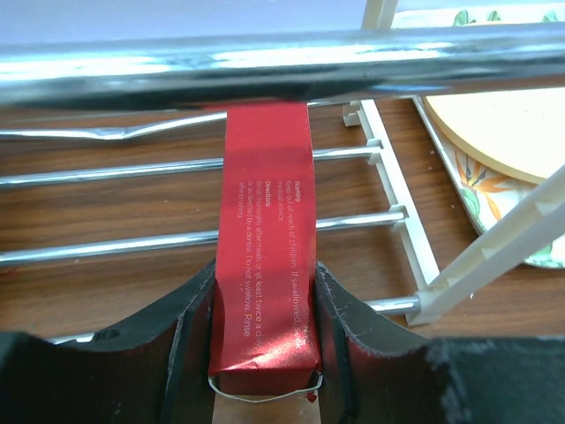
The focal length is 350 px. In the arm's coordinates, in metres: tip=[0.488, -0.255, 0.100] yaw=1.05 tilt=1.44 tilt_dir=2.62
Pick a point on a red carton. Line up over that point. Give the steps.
Red carton: at (264, 221)
Spot straight below the gripper: (269, 271)
Error right in the picture ≈ -0.002 m
Error up in the picture ≈ 0.012 m
Picture right, in the arm's axes = (cos(yaw), sin(yaw)) = (cos(1.05), sin(1.05)) = (0.498, 0.867)
Picture up, in the arm's axes = (-sin(yaw), cos(yaw)) = (-0.867, 0.498)
Move = error right × picture right + error up × picture up = -0.002 × (0.498, 0.867) + 0.012 × (-0.867, 0.498) = (-0.011, 0.004) m
Goal = tip + move = (0.488, -0.255) + (-0.011, 0.004) = (0.477, -0.251) m
Length of the move = √((-0.011)² + 0.004²) = 0.012 m
Lined up before moving (within 0.02 m)? 0.012 < 0.02, so yes
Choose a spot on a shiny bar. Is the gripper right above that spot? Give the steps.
Shiny bar: at (282, 61)
Spot straight below the gripper: (269, 271)
Error right in the picture ≈ 0.003 m
Error up in the picture ≈ 0.010 m
Picture right, in the arm's axes = (cos(yaw), sin(yaw)) = (cos(1.05), sin(1.05)) = (0.498, 0.867)
Picture up, in the arm's axes = (-sin(yaw), cos(yaw)) = (-0.867, 0.498)
Move = error right × picture right + error up × picture up = 0.003 × (0.498, 0.867) + 0.010 × (-0.867, 0.498) = (-0.007, 0.008) m
Goal = tip + move = (0.488, -0.255) + (-0.007, 0.008) = (0.481, -0.247) m
Length of the move = √((-0.007)² + 0.008²) = 0.011 m
Lined up (within 0.02 m)? 0.011 < 0.02, so yes
